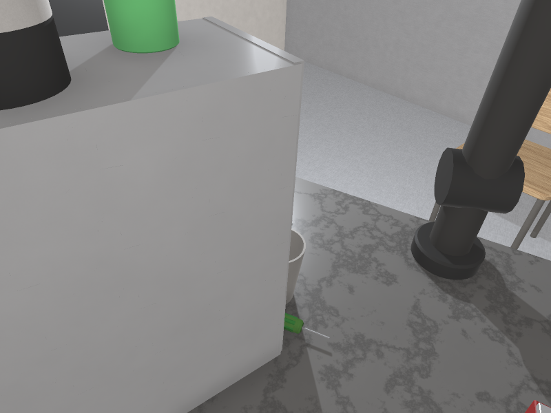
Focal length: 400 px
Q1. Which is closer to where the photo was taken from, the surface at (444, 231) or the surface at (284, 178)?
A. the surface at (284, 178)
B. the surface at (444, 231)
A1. A

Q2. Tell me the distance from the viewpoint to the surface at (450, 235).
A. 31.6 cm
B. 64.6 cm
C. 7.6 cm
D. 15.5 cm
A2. B

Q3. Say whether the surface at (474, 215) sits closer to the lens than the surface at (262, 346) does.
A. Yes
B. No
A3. B

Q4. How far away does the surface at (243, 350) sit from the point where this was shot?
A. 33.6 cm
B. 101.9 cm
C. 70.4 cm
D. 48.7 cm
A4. D

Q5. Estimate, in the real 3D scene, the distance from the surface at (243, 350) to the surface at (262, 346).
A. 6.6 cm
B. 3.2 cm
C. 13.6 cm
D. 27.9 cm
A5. B

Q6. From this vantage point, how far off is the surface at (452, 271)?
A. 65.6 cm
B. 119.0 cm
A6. A

